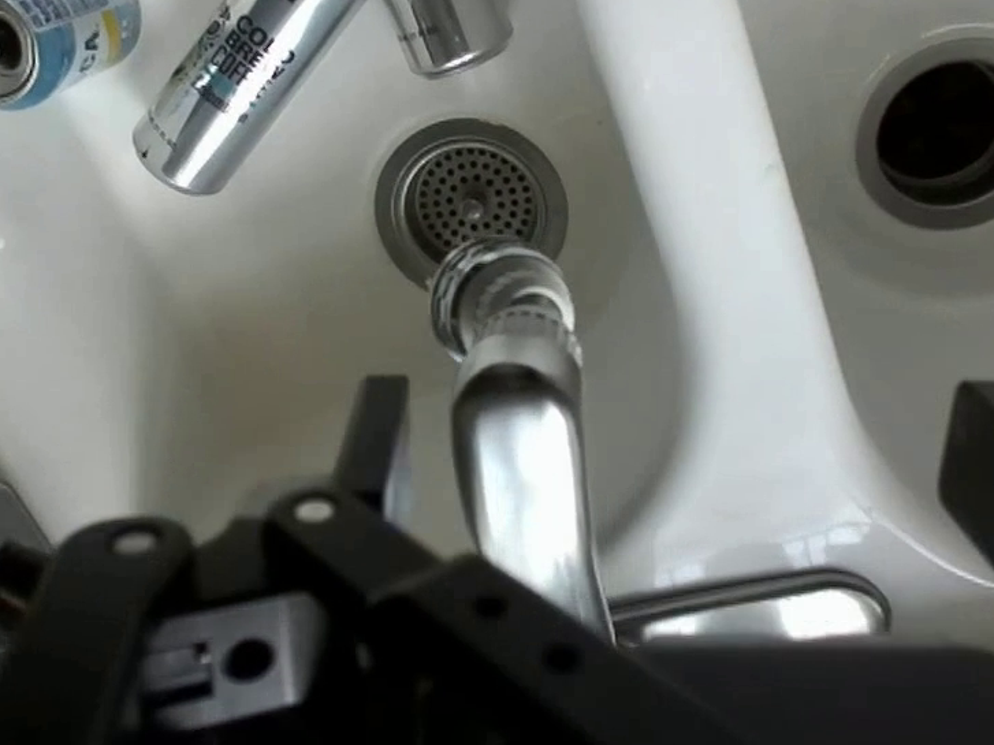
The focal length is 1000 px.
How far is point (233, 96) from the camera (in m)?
0.525
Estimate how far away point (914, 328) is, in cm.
62.6
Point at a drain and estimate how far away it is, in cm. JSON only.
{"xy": [466, 178], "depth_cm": 59.0}
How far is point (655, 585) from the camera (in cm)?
43.3
